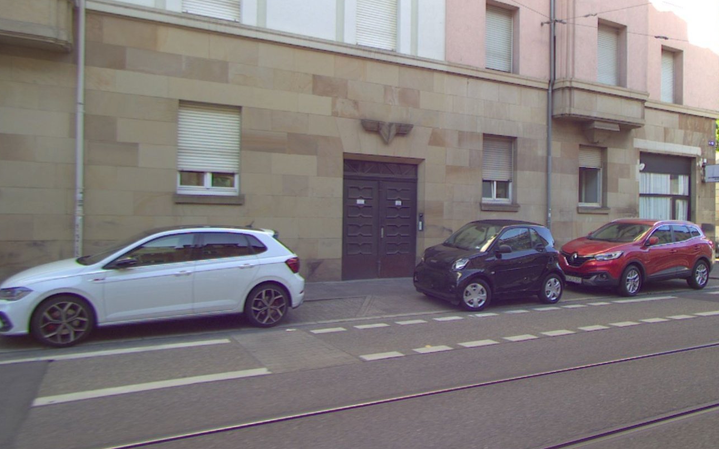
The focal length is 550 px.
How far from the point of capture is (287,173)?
12367 millimetres

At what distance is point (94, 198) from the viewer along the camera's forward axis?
10.9 metres

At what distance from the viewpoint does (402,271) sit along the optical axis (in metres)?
14.0

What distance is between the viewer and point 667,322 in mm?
7701

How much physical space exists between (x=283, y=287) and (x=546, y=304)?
4767mm

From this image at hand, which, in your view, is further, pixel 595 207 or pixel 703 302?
pixel 595 207

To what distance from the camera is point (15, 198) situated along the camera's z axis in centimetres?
1039

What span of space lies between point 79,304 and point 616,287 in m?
9.82

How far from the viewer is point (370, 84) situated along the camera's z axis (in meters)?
13.2

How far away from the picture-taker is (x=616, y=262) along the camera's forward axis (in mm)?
11186

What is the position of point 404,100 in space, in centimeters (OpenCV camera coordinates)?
(114, -295, 1349)

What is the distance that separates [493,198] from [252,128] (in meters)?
6.81

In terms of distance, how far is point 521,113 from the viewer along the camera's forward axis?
49.3 ft

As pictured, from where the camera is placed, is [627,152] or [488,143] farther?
[627,152]

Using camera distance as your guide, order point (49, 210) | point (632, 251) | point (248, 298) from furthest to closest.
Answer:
point (632, 251) → point (49, 210) → point (248, 298)

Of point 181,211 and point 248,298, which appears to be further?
point 181,211

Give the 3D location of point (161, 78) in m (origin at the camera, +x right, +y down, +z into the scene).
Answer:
(-3.88, -2.79, 11.27)

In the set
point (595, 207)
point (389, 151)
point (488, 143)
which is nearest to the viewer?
point (389, 151)

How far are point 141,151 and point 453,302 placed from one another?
666cm

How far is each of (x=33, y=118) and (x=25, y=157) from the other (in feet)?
2.22

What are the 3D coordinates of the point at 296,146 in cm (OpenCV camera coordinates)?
(-137, -169, 1244)

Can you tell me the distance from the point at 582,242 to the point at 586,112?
523 centimetres

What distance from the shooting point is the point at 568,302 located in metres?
9.97
